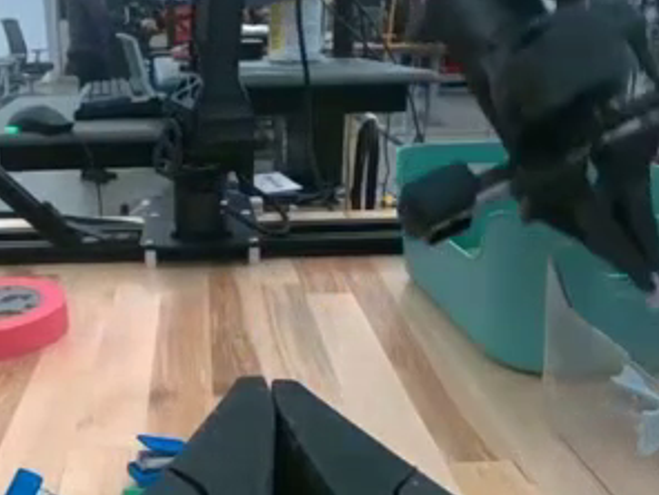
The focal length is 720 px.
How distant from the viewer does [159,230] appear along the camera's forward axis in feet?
2.522

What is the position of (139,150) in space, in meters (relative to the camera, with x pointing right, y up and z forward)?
(-0.304, 0.155, 1.142)

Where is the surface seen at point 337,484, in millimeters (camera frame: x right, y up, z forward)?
(1, -23, 72)

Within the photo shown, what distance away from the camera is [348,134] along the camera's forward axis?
4.619 ft

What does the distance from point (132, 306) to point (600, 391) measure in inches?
14.51

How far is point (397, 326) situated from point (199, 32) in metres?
0.324

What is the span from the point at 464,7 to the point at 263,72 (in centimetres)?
83.5

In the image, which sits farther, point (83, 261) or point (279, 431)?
point (83, 261)

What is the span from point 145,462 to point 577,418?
26.6 cm

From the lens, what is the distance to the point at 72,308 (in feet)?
2.017

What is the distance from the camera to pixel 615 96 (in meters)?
0.391

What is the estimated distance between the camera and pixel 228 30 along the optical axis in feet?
2.216

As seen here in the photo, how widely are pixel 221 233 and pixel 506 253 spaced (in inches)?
13.32

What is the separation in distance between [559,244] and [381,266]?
0.913 ft

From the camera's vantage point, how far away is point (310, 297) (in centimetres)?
65.6

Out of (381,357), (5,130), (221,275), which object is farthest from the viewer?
(5,130)

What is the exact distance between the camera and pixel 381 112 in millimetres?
1286

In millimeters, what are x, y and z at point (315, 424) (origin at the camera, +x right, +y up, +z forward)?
(-2, -21, 87)

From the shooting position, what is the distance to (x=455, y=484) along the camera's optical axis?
404 millimetres

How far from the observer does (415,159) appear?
0.714 m

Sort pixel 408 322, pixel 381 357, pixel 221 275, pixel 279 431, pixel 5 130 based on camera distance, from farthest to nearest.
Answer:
pixel 5 130 > pixel 221 275 > pixel 408 322 > pixel 381 357 > pixel 279 431

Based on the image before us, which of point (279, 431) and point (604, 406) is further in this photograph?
point (604, 406)

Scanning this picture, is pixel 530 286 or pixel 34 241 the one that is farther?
pixel 34 241
